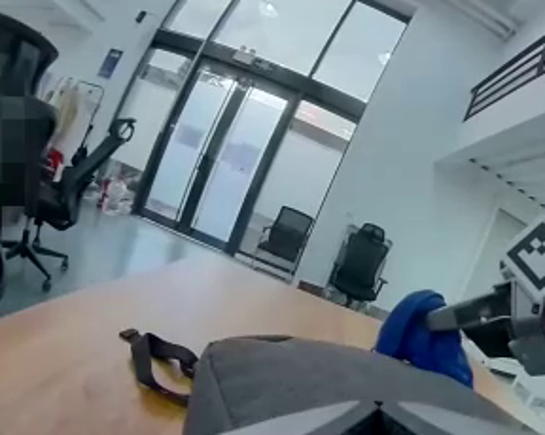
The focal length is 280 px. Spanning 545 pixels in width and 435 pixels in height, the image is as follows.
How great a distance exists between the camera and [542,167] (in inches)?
91.80

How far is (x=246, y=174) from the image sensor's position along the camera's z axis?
13.826ft

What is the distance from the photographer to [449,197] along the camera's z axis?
343.6 cm

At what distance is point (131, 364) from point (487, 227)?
171.69 inches

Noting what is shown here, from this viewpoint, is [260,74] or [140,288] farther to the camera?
[260,74]

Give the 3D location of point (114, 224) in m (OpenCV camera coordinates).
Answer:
(-1.948, 0.042, 3.600)

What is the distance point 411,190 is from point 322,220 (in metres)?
1.281

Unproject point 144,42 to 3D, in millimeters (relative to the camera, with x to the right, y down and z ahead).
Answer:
(-2142, -2731, 4422)

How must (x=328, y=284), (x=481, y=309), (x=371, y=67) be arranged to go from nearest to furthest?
(x=481, y=309), (x=328, y=284), (x=371, y=67)

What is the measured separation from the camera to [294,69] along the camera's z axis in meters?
4.134

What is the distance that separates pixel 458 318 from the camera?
0.253 metres

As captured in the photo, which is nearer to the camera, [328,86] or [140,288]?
[140,288]

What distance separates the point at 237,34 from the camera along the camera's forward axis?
14.163 feet

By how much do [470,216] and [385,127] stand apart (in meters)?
1.760

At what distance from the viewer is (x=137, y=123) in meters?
4.530

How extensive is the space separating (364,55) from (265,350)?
4.708m

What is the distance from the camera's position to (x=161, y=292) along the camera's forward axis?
57.0cm

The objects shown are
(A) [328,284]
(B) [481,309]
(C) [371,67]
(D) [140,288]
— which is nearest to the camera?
(B) [481,309]

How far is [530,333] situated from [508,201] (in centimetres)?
441.6

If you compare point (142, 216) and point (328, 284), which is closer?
point (328, 284)

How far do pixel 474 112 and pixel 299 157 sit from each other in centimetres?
248.8

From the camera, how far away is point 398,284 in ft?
11.568

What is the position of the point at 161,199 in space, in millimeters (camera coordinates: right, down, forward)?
(-1633, -279, 4420)
